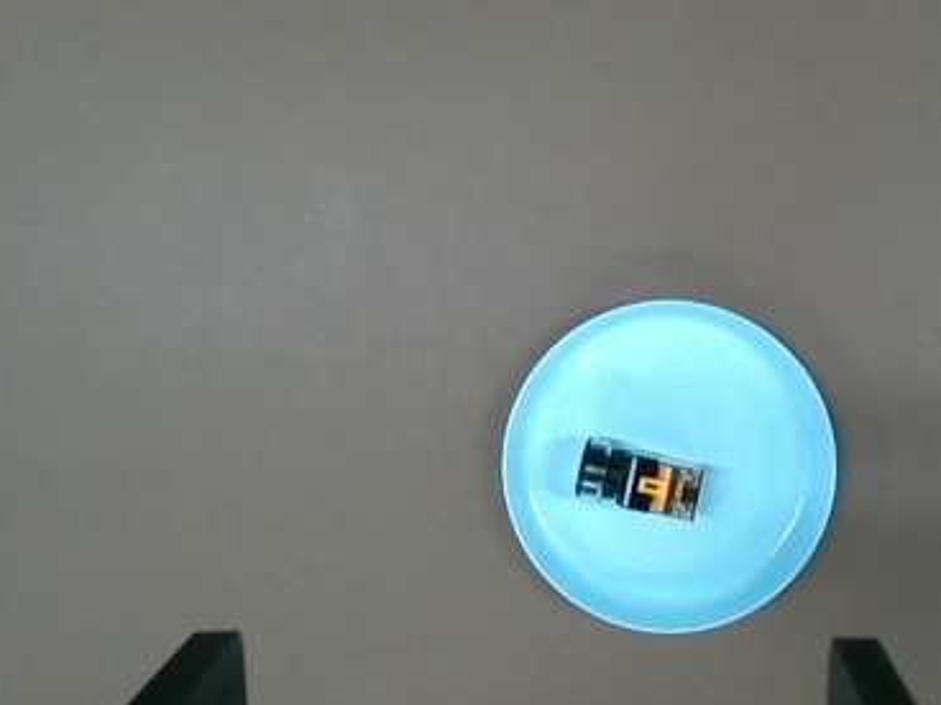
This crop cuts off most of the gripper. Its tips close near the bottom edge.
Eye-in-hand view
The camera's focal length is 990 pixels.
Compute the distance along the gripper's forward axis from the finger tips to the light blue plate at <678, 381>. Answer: approx. 405 mm
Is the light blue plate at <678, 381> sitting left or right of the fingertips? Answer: right
